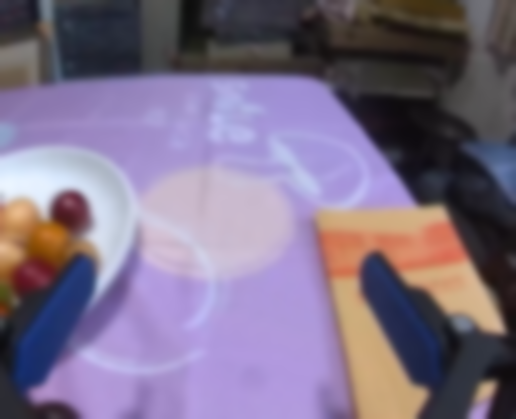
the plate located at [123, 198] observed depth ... 26.9 cm
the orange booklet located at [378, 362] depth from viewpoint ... 19.9 cm
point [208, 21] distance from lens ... 109.3 cm
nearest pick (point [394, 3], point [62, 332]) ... Point [62, 332]
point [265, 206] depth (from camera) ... 32.7 cm
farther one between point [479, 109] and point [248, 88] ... Point [479, 109]
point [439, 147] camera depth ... 121.6 cm
